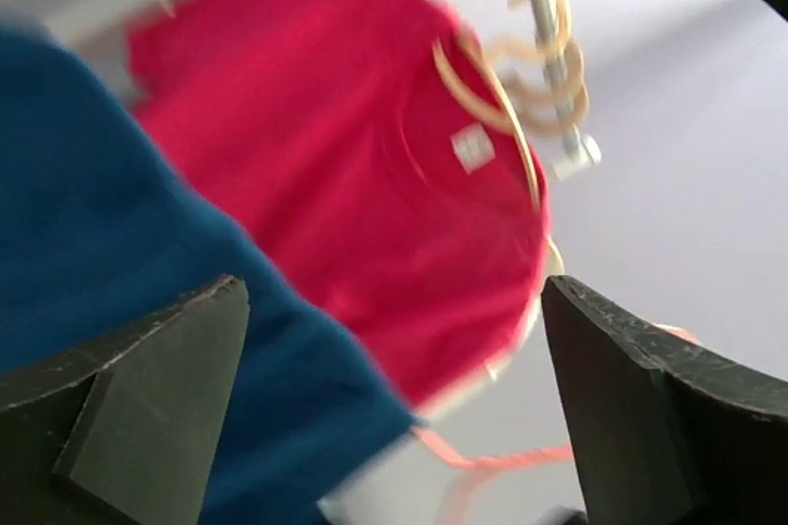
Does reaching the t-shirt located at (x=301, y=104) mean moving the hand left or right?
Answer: left
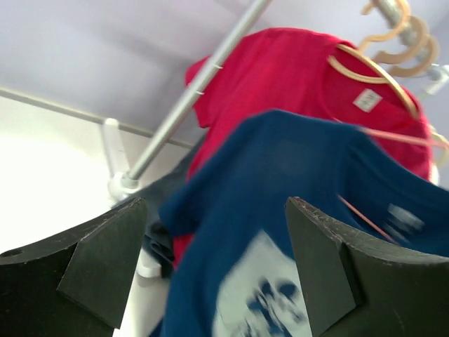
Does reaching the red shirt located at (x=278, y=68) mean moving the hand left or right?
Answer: right
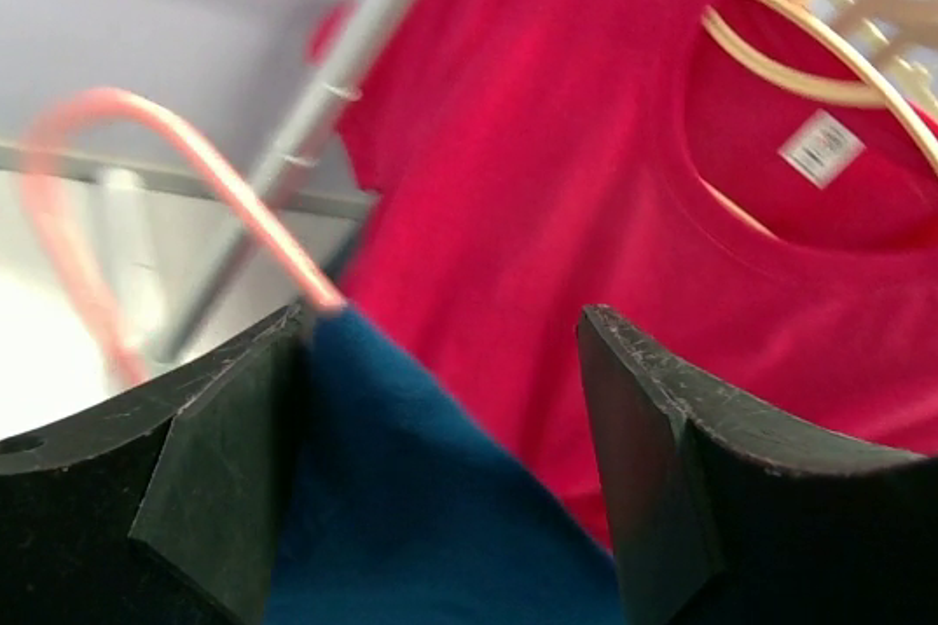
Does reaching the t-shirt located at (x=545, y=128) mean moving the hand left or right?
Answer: right
